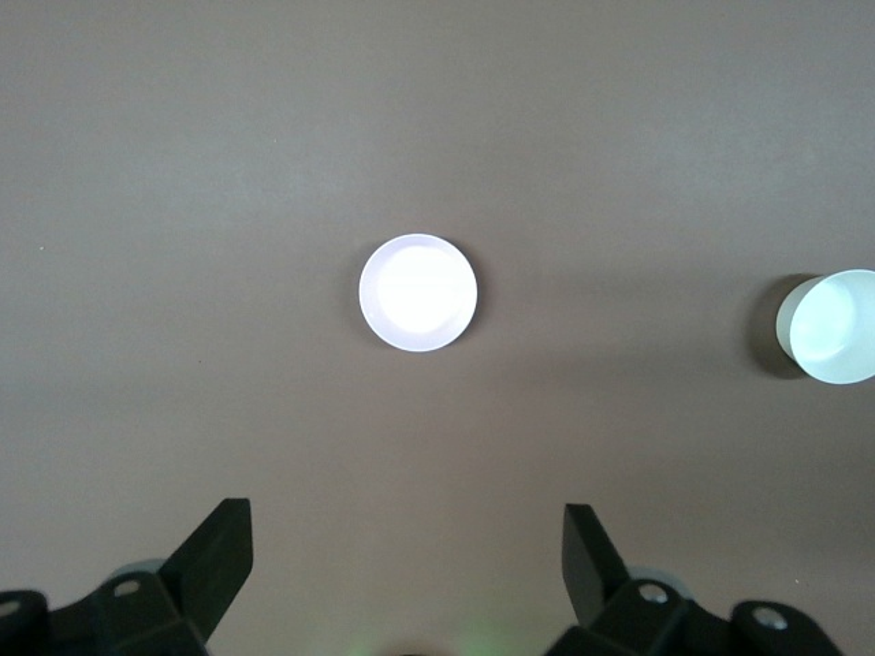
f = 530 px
| the white bowl at (417,286) measured width | 0.12 metres |
| the white bowl at (417,286) z-depth | 0.57 metres |
